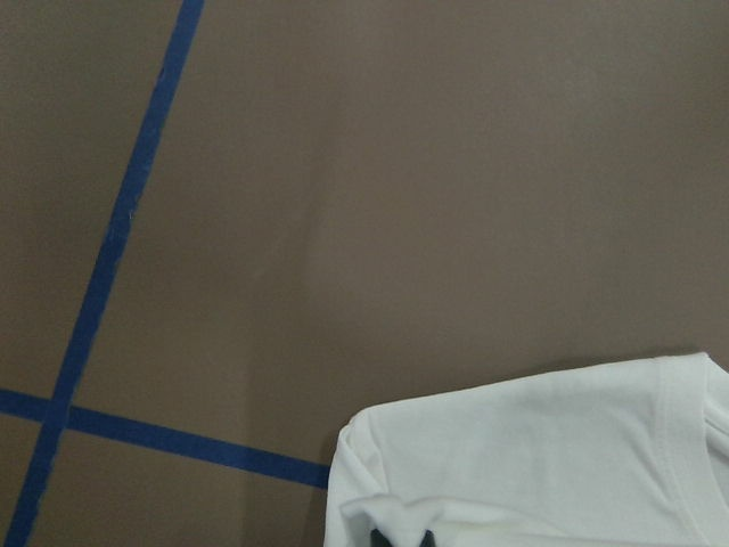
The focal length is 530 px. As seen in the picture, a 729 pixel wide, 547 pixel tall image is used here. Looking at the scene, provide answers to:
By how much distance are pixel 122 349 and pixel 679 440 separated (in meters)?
0.268

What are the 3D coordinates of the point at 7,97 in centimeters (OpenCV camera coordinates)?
(-16.3, -8.2, 24.0)

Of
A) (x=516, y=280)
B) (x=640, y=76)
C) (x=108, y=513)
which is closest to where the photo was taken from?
(x=108, y=513)

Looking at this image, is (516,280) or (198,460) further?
(516,280)

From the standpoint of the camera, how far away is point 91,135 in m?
0.243

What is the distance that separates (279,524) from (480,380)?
0.366 ft

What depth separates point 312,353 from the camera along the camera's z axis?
0.799 feet

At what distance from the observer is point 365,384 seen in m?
0.245

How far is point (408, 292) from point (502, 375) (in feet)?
0.199

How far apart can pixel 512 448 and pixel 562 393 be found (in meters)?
0.036

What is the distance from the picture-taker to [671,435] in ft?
0.855

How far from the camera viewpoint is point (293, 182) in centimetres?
25.2

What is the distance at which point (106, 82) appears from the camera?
24.7cm

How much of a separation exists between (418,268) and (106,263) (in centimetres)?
14.2

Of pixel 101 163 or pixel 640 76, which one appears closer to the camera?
pixel 101 163

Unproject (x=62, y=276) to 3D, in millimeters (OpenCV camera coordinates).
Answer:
(-134, 0, 233)

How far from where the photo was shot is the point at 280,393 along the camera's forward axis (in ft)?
0.786

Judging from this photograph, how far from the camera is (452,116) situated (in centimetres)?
26.7

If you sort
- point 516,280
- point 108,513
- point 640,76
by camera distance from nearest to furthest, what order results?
point 108,513, point 516,280, point 640,76

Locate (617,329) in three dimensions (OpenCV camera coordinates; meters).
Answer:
(0.127, 0.027, 0.265)

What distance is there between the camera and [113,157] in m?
0.243

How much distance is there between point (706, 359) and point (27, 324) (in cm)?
32.2

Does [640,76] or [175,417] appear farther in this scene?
[640,76]
